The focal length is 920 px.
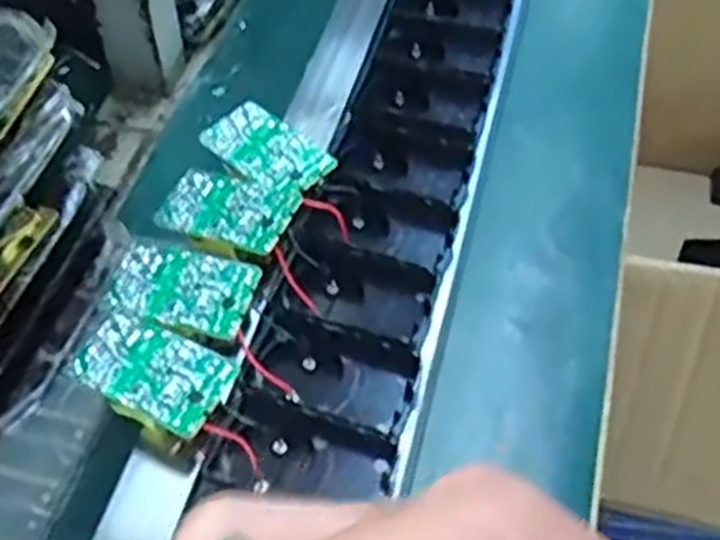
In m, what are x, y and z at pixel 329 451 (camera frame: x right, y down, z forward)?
(-0.013, 0.075, 0.381)

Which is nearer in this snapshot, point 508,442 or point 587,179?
point 508,442

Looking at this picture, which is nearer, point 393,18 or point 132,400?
point 132,400

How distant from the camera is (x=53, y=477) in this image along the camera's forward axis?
0.430 meters

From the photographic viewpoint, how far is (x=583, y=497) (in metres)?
0.439

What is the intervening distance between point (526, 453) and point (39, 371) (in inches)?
9.70

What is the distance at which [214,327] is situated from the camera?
0.388 metres

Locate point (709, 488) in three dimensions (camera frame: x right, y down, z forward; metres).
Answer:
(0.244, 0.152, 0.644)

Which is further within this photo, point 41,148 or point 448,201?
point 448,201

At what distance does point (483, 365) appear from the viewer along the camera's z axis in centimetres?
47.3

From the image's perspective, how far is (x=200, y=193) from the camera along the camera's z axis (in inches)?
17.26

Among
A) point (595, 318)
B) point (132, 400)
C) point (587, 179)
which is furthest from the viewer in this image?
point (587, 179)

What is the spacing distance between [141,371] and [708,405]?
40.8cm

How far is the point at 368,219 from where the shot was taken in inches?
18.34

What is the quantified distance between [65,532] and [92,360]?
0.327ft

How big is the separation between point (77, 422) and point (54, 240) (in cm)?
8.9

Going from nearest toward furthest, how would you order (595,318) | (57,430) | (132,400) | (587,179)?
1. (132,400)
2. (57,430)
3. (595,318)
4. (587,179)

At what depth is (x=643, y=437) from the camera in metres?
0.642

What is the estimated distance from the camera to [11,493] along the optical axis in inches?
16.72

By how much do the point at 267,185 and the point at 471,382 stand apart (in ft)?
0.468

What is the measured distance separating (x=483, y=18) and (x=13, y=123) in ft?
0.927

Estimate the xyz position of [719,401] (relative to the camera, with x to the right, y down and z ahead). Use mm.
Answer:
(239, 87, 614)

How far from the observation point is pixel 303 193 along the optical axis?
0.441m
